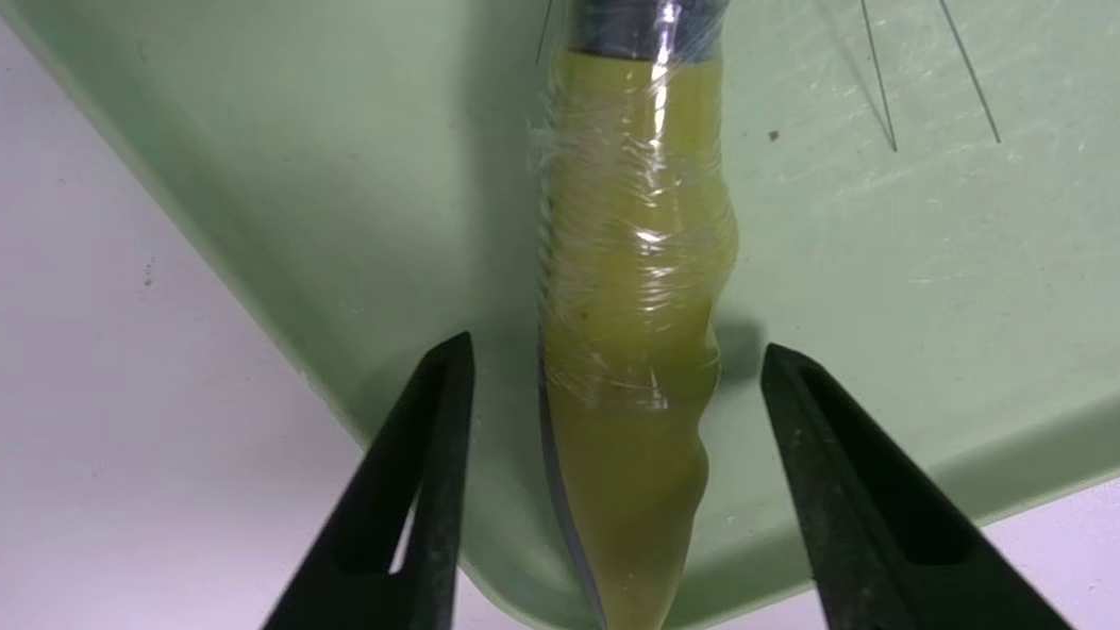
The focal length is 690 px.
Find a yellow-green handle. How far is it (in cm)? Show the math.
Pixel: (633, 371)
Edge pixels: (542, 321), (711, 326)
Apparent span = √((711 − 542)² + (326 − 321)²) = 169 px
Real span ≈ 2.5 cm
Distance from the camera = focal length × real span / apparent span = 690 × 2.5 / 169 = 10.2 cm
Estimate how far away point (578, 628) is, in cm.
15.3
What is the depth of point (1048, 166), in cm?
11.4
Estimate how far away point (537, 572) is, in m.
0.154
